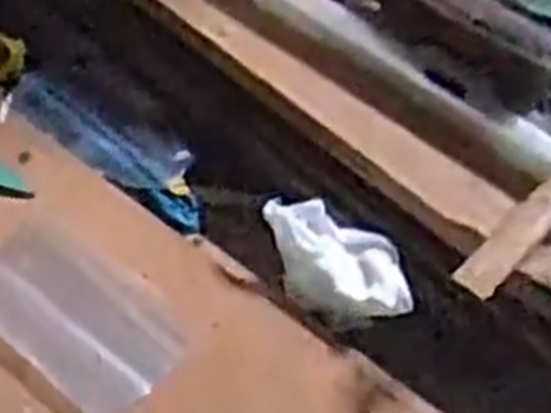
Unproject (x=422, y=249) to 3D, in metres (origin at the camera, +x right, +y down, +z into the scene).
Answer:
(0.070, 0.022, 0.565)

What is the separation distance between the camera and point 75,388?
19.87 inches

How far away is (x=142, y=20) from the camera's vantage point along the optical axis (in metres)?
0.629

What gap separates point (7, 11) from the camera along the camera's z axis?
645mm

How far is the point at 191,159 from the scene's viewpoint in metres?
0.598

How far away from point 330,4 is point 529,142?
124 millimetres

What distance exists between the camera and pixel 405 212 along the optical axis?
0.569 metres

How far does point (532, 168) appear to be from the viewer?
22.00 inches

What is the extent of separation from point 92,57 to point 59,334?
0.184 m

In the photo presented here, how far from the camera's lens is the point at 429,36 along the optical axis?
0.598 meters

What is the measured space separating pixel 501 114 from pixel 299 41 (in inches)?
4.28

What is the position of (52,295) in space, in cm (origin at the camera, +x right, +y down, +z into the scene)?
(-10.9, 4.3, 53.2)

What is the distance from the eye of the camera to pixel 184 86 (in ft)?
2.023

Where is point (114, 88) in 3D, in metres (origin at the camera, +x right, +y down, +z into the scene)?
(-0.090, -0.066, 0.621)

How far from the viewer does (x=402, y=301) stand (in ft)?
1.828
